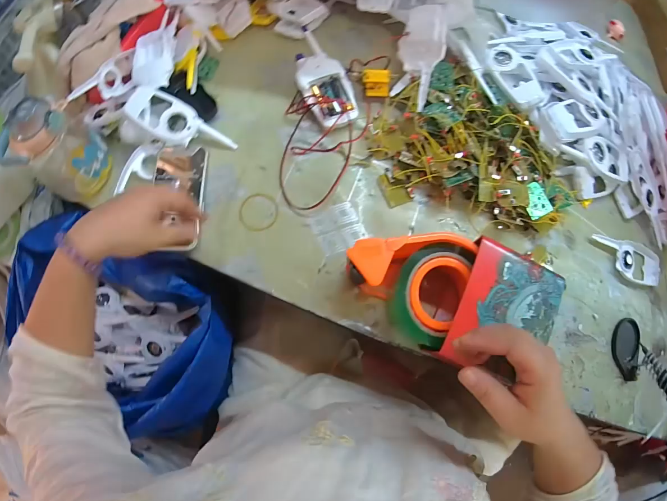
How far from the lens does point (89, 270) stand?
9.48 inches

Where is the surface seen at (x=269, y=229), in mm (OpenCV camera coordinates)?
(-76, -25, 410)

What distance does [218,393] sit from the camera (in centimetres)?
47.6

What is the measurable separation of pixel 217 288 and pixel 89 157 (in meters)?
0.28

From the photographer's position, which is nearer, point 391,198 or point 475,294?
point 475,294

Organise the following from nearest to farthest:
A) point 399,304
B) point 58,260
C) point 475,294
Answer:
point 58,260, point 475,294, point 399,304

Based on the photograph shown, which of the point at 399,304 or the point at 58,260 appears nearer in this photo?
the point at 58,260

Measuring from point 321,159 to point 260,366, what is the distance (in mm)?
306

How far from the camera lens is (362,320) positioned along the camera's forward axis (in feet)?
1.26

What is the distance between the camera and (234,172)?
429 millimetres

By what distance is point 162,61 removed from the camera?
1.293 feet

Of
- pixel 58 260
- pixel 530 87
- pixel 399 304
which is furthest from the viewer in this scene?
pixel 530 87

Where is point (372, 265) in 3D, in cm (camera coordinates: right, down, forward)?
(3.6, 1.4, 32.3)

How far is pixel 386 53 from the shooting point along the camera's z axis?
0.47 m

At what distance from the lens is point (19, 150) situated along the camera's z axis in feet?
0.92

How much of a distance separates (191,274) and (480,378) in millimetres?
397

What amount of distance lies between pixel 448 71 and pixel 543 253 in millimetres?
278

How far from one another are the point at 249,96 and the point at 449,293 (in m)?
0.38

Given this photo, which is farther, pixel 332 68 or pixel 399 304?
pixel 332 68

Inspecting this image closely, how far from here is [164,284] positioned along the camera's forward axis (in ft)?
1.36

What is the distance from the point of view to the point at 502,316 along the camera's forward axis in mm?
290

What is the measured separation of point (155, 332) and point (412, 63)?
53.8 cm

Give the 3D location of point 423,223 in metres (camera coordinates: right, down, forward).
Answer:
(0.110, -0.032, 0.408)
